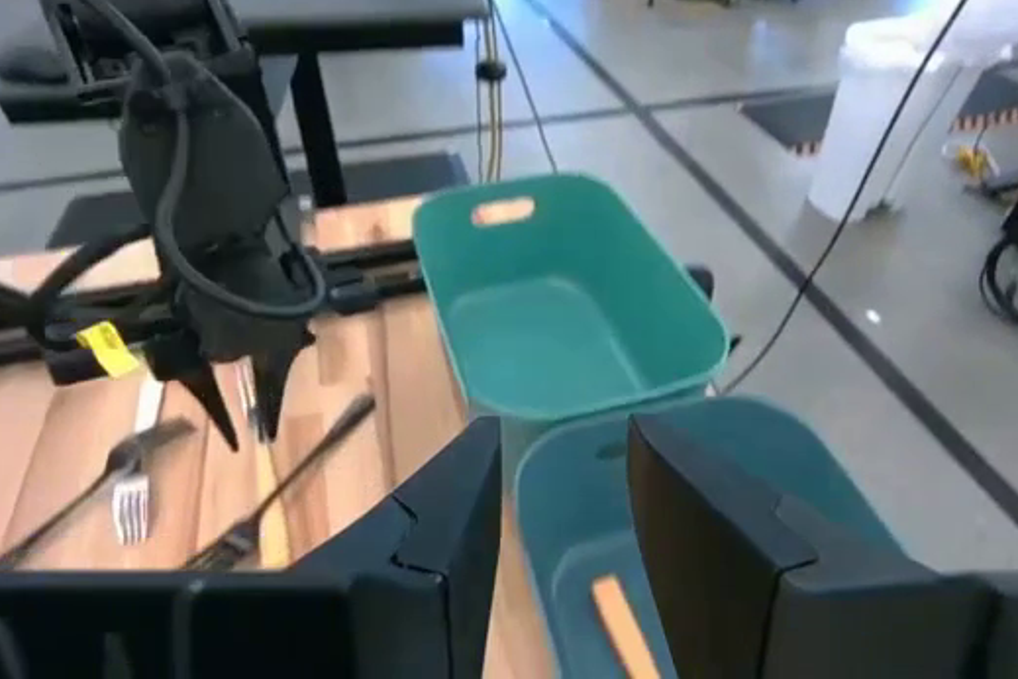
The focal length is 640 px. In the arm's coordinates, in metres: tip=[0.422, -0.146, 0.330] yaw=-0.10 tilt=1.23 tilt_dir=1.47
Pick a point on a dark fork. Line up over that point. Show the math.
Dark fork: pixel (230, 550)
Going straight down, the gripper lands: below the image
Gap right in the image ≈ -0.209 m
Gap up in the image ≈ 0.168 m
Image right, in the arm's axes = (cos(yaw), sin(yaw)) = (cos(-0.10), sin(-0.10)) = (0.995, -0.100)
Image up, in the arm's axes = (-sin(yaw), cos(yaw)) = (0.100, 0.995)
Move = gap right × image right + gap up × image up = -0.209 × (0.995, -0.100) + 0.168 × (0.100, 0.995) = (-0.191, 0.188) m
Goal = tip + move = (0.422, -0.146) + (-0.191, 0.188) = (0.231, 0.042) m
Distance to move = √((-0.191)² + 0.188²) = 0.268 m
Lined up before the move (within 0.02 m)? 0.268 ≥ 0.02, so no
